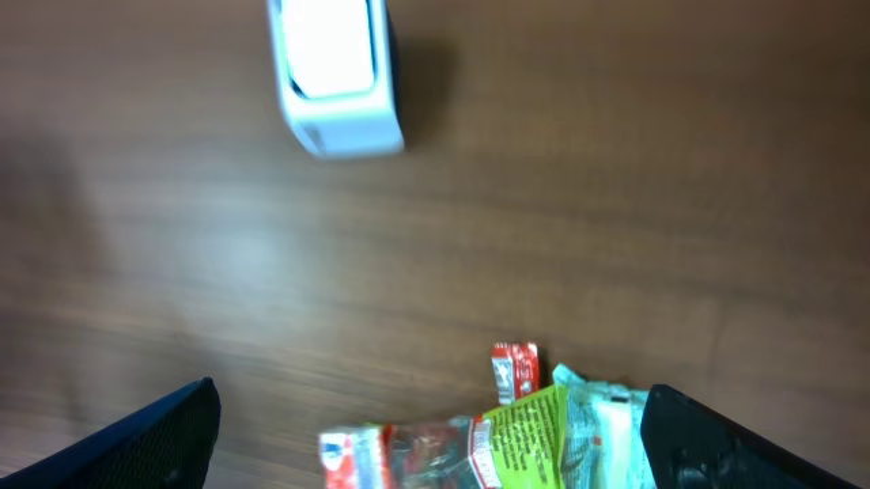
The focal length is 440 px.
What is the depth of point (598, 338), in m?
0.334
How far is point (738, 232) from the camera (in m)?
0.334
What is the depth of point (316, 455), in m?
0.351
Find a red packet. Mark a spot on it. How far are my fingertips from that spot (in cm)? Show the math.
Where the fingertips would meet: at (429, 404), depth ~ 9.5 cm
Red packet: at (514, 355), depth ~ 33.1 cm
Forward = object depth - fingertip depth = 33.1 - 9.5 = 23.6 cm
Right of the fingertips ~ 6.3 cm
Down from the fingertips ~ 4.9 cm
Total distance = sqrt(forward**2 + right**2 + down**2) = sqrt(23.6**2 + 6.3**2 + 4.9**2) = 24.9 cm
